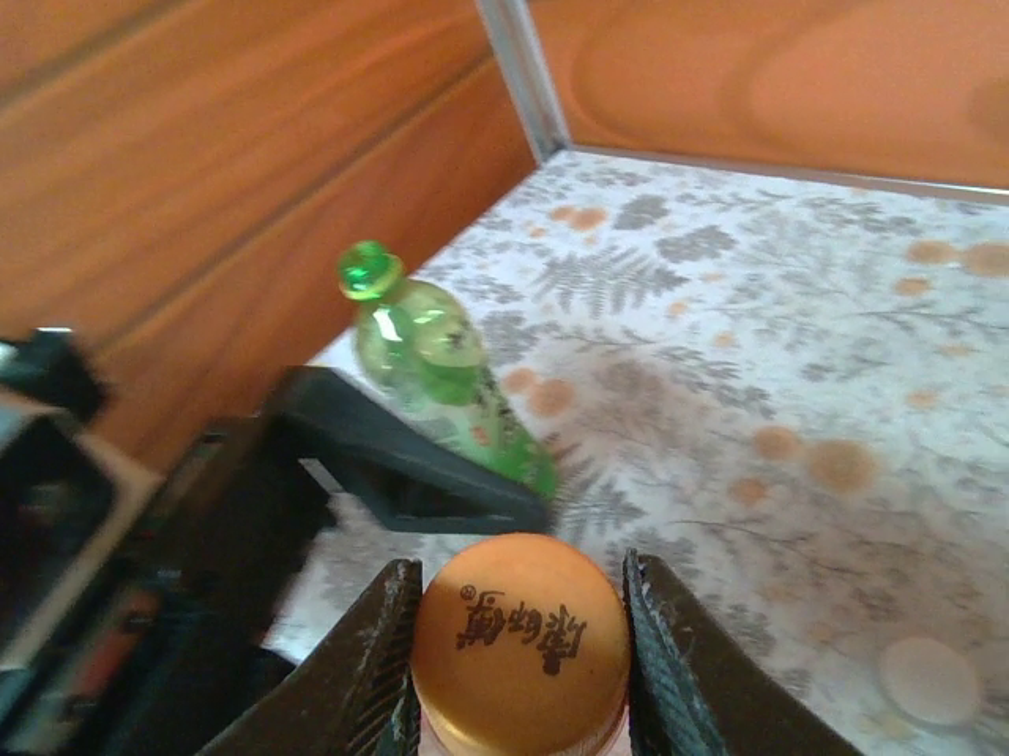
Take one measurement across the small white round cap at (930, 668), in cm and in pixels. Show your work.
Real size ≈ 3.8 cm
Endpoints: (930, 638), (930, 723)
Apparent size = 723 − 638 = 85 px
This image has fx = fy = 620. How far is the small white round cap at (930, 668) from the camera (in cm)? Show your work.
Depth = focal length × real size ÷ apparent size = 620 × 3.8 ÷ 85 = 27.7 cm
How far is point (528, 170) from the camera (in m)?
0.876
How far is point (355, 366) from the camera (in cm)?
64.0
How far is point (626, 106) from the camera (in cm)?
73.0
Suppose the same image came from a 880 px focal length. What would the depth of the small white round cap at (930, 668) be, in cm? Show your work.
Depth = focal length × real size ÷ apparent size = 880 × 3.8 ÷ 85 = 39.3 cm
